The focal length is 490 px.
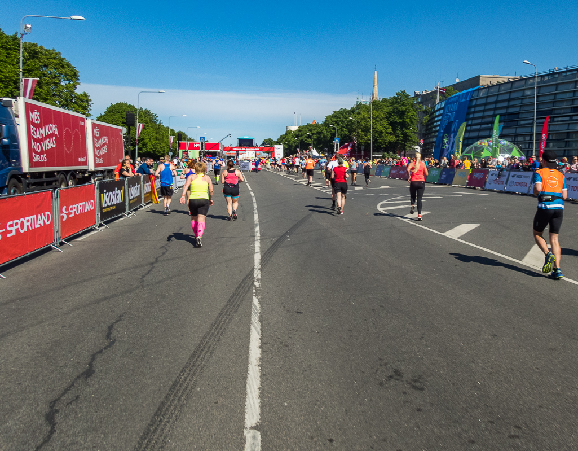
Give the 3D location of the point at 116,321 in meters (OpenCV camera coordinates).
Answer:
(-1.85, 1.03, 5.23)

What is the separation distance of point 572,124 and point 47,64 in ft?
211

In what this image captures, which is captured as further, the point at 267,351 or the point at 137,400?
the point at 267,351

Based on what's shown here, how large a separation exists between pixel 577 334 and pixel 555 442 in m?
2.26

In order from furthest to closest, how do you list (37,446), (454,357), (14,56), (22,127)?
(14,56)
(22,127)
(454,357)
(37,446)

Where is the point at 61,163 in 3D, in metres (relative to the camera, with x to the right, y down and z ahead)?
(-8.65, -2.36, 18.59)

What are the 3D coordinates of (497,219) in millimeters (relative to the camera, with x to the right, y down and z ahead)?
(6002, -178, 14055)

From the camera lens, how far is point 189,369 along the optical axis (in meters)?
4.00

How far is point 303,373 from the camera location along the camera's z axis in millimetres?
3947

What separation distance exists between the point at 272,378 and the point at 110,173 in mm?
24896

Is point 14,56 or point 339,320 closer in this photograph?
point 339,320

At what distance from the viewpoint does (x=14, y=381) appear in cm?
383

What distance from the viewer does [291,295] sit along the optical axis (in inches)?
246

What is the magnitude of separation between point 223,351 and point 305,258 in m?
4.33

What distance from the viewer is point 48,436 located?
3.06 m

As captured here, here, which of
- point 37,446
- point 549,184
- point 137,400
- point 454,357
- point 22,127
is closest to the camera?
point 37,446

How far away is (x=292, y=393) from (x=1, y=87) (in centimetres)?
3807

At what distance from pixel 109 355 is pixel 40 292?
276cm

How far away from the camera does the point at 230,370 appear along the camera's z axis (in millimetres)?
4000

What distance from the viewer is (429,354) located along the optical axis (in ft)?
14.2

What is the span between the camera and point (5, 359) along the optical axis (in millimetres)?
4250

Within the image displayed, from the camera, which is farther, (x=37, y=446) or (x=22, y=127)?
(x=22, y=127)

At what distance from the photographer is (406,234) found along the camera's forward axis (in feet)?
37.4
